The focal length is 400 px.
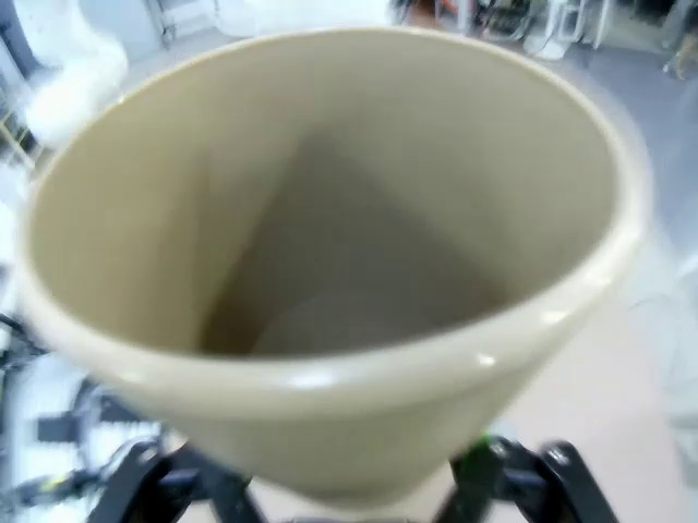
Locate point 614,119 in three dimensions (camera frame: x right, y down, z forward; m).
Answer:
(1.626, -0.956, 1.916)

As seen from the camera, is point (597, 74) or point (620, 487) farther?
point (597, 74)

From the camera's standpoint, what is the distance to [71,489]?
48.2cm

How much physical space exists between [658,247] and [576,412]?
1574 millimetres

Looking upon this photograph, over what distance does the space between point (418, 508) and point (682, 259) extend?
180.6 cm

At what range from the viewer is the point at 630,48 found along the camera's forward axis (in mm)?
2467

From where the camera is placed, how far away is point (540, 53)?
7.528 feet

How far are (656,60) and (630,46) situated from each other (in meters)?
0.27

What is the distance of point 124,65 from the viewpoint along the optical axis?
0.62 metres

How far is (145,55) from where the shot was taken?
3123 millimetres

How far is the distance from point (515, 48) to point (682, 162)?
1386 millimetres

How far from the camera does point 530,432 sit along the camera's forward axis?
377mm

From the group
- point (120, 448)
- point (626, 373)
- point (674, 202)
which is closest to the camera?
point (626, 373)

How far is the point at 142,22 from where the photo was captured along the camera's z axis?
2.82 m

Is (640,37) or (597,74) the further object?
(640,37)

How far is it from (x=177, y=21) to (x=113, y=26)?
2.198 feet

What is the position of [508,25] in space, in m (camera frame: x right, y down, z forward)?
(1.149, -1.808, 2.306)

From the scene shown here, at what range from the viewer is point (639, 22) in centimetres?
287.0

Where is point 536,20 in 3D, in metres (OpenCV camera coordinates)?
(1.436, -1.970, 2.368)

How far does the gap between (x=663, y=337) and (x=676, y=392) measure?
0.24m

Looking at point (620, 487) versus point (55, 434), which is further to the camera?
point (55, 434)

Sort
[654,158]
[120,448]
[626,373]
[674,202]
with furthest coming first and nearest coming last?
[654,158]
[674,202]
[120,448]
[626,373]

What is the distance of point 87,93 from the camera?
0.54m
